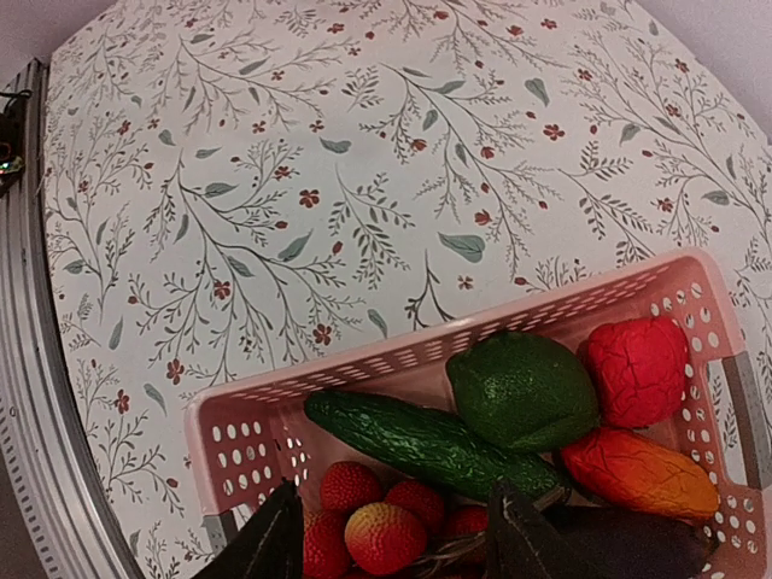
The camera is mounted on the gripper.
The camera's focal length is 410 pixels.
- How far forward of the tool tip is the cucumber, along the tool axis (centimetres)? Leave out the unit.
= 9.3
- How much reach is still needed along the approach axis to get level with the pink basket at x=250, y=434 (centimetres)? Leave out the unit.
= 10.1
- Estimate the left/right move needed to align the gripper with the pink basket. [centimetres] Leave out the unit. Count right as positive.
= -8.1
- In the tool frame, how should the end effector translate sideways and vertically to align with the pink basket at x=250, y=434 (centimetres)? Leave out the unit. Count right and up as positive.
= [-8.1, -8.5]
